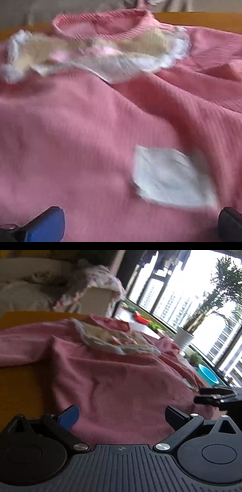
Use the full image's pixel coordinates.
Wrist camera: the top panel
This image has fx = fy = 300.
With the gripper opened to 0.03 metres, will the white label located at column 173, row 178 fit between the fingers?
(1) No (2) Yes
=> (1) No
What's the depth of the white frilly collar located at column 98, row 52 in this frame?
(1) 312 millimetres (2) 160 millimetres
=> (1) 312 millimetres
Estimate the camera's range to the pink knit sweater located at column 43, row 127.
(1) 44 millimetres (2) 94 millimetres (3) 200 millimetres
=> (3) 200 millimetres
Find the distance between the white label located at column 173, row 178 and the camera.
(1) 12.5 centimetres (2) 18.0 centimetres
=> (2) 18.0 centimetres
